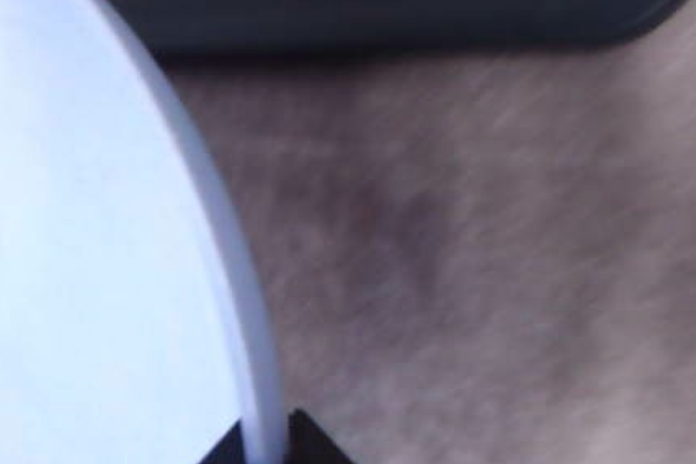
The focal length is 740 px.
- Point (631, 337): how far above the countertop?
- 0.0 cm
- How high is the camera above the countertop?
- 18.3 cm
